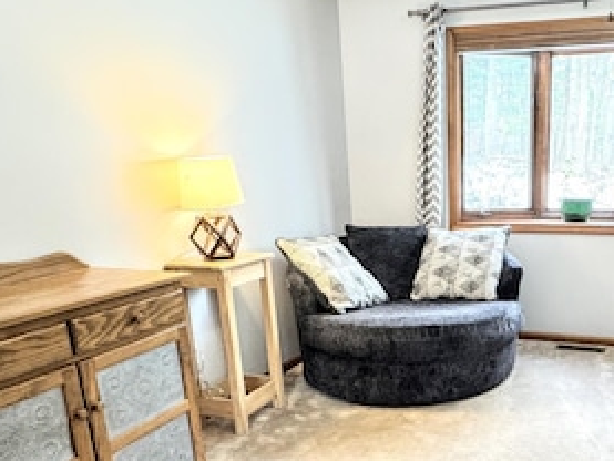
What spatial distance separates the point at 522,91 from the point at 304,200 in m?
1.62

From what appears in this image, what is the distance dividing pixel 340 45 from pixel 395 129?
2.19 feet

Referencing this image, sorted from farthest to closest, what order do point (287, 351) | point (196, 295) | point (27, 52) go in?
point (287, 351), point (196, 295), point (27, 52)

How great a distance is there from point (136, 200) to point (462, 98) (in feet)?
7.53

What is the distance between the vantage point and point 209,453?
8.75ft

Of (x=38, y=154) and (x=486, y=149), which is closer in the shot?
(x=38, y=154)

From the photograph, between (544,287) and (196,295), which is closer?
(196,295)

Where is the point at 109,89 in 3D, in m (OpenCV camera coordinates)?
(-0.71, -0.52, 2.71)

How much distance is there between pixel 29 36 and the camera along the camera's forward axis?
8.02 ft

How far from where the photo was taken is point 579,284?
3.65 meters

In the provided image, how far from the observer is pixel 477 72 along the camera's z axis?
4026mm

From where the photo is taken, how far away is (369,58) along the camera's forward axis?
13.9 feet

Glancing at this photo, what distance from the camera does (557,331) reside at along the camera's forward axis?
3760 mm

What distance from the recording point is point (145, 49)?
113 inches

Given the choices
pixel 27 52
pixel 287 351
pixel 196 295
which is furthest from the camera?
pixel 287 351

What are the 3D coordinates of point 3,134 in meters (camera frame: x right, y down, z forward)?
(-0.94, -0.28, 2.33)

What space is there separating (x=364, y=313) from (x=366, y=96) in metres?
1.79

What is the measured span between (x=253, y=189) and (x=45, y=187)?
1203 mm

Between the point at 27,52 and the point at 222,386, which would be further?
the point at 222,386

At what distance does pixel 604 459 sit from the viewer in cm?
213

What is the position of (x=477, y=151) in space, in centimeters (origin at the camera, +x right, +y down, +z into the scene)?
(120, -55, 407)

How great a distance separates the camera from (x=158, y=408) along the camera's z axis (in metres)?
2.17

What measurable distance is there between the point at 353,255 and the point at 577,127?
171 cm
